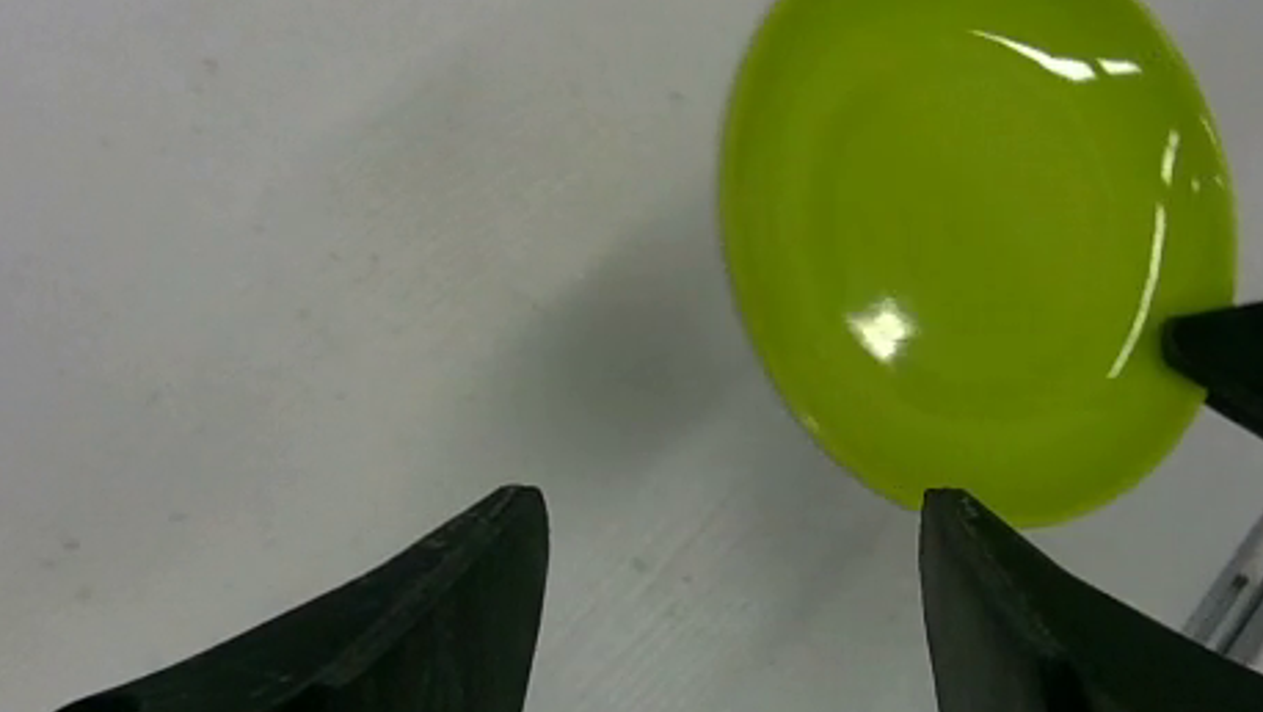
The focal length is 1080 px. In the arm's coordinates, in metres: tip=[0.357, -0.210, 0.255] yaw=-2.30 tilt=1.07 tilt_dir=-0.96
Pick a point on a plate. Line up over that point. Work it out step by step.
Plate: at (972, 213)
Spot straight below the gripper: (486, 531)
Error right in the picture ≈ 0.094 m
Error up in the picture ≈ 0.076 m
Picture right, in the arm's axes = (cos(yaw), sin(yaw)) = (cos(-2.30), sin(-2.30)) = (-0.666, -0.746)
Picture up, in the arm's axes = (-sin(yaw), cos(yaw)) = (0.746, -0.666)
Move = error right * picture right + error up * picture up = 0.094 * (-0.666, -0.746) + 0.076 * (0.746, -0.666) = (-0.006, -0.121) m
New position = tip + move = (0.357, -0.210) + (-0.006, -0.121) = (0.351, -0.331) m
Distance to move = sqrt((-0.006)^2 + (-0.121)^2) = 0.121 m
Lined up to begin with (within 0.02 m)? 0.121 >= 0.02, so no
